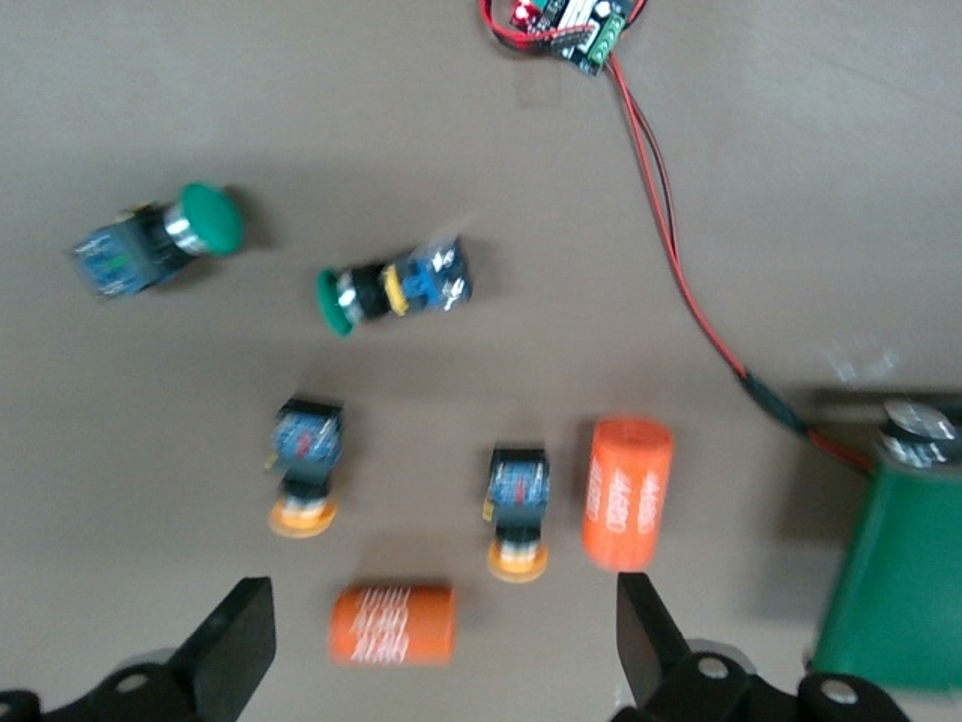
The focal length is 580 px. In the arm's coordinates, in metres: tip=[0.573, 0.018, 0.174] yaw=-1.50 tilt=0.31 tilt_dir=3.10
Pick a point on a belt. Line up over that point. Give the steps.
Belt: pixel (896, 579)
Where the gripper would land: (478, 346)
Offset right in the picture ≈ 0.230 m
Offset up in the picture ≈ -0.114 m
Picture right, in the arm's axes = (cos(yaw), sin(yaw)) = (cos(-1.50), sin(-1.50)) = (0.071, -0.997)
Picture up, in the arm's axes = (-sin(yaw), cos(yaw)) = (0.997, 0.071)
Move = offset right · picture right + offset up · picture up = 0.230 · (0.071, -0.997) + (-0.114) · (0.997, 0.071) = (-0.097, -0.237) m
New position = tip + move = (0.573, 0.018) + (-0.097, -0.237) = (0.476, -0.219) m
Length of the move = √((-0.097)² + (-0.237)²) = 0.256 m
Lined up to begin with (within 0.02 m)? 0.256 ≥ 0.02, so no
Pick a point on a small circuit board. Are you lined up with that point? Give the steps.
Small circuit board: pixel (573, 29)
Where the gripper would land: (478, 346)
Offset right in the picture ≈ 0.049 m
Offset up in the picture ≈ 0.162 m
Picture right, in the arm's axes = (cos(yaw), sin(yaw)) = (cos(-1.50), sin(-1.50)) = (0.071, -0.997)
Picture up, in the arm's axes = (-sin(yaw), cos(yaw)) = (0.997, 0.071)
Move = offset right · picture right + offset up · picture up = 0.049 · (0.071, -0.997) + 0.162 · (0.997, 0.071) = (0.165, -0.037) m
New position = tip + move = (0.573, 0.018) + (0.165, -0.037) = (0.738, -0.019) m
Length of the move = √(0.165² + (-0.037)²) = 0.169 m
Lined up (within 0.02 m)? 0.169 ≥ 0.02, so no
